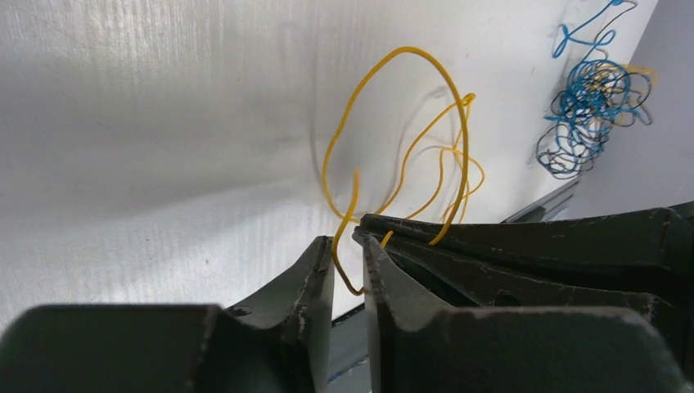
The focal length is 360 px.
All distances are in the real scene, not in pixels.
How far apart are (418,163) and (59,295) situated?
0.623ft

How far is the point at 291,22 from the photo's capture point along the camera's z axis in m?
0.127

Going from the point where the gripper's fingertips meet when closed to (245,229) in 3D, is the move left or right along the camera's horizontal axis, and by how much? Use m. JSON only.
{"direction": "left", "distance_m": 0.043}

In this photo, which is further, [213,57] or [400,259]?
[400,259]

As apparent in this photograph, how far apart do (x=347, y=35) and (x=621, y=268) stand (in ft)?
0.428

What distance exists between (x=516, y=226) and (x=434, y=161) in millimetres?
112

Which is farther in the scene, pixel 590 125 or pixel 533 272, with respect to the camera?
pixel 590 125

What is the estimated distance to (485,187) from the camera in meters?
0.334

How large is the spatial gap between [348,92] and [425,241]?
0.249 feet

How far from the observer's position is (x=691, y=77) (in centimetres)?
53.1

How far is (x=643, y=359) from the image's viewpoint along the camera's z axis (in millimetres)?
30

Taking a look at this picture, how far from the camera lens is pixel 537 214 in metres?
0.515

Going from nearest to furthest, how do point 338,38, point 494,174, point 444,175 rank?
point 338,38 → point 444,175 → point 494,174

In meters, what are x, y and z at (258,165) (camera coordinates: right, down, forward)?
(-0.037, -0.015, 0.144)

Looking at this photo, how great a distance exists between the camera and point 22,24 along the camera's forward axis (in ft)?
0.268

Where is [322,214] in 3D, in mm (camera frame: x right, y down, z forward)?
(-14, 6, 185)

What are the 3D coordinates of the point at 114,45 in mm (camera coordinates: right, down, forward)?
(-64, -43, 95)

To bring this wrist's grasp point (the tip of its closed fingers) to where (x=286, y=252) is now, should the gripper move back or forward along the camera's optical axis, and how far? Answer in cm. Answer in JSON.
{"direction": "forward", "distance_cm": 3.0}

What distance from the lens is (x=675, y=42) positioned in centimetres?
53.1

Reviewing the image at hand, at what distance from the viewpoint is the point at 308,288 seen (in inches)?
3.45

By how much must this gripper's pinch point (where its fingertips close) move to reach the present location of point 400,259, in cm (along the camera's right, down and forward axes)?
(2.5, 0.7, 1.1)

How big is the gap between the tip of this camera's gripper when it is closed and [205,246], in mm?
57

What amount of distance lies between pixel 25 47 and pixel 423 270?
147 millimetres

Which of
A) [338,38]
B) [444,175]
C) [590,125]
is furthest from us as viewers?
[590,125]

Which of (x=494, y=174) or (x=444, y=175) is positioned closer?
(x=444, y=175)

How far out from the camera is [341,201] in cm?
19.1

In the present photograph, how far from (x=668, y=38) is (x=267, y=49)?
697 millimetres
